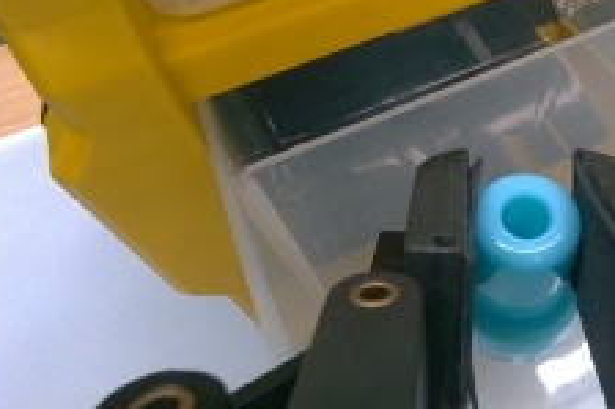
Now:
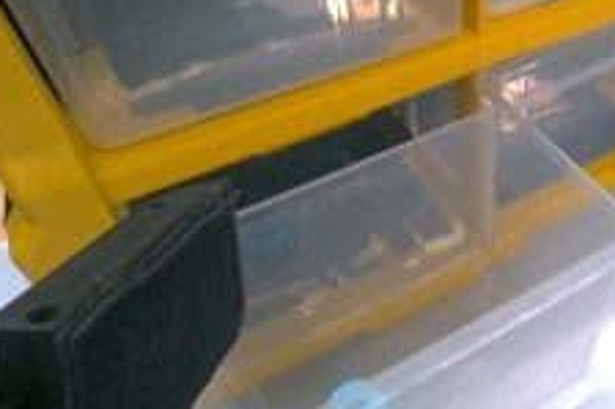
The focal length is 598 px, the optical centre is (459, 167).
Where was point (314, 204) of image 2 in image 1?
[468, 108]
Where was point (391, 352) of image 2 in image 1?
hidden
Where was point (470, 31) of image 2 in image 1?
out of view
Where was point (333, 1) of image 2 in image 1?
out of view
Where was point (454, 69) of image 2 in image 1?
out of view
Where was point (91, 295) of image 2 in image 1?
on the gripper
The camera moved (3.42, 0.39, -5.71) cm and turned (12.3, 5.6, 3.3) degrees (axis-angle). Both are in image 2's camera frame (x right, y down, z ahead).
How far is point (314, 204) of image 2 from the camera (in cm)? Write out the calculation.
Match in image 1: (468, 108)
Lens distortion: small
Corrected for the turn = (468, 108) rotated by (-12.3, -5.6, -3.3) degrees = (409, 238)
Shift in x = 409 - 314 = 95 px
Pixels from centre = 409 - 459 = -50 px
Depth = (focal length × move right - pixels from centre × move ahead) / shift = (598 × 3.42 - (-50) × (-5.71)) / 95 = (2045.16 - 285.5) / 95 = 1759.66 / 95 = 18.5 cm
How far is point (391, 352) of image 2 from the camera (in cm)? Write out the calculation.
Match in image 1: hidden, so can't triangulate
Estimated depth ≈ 24.5 cm
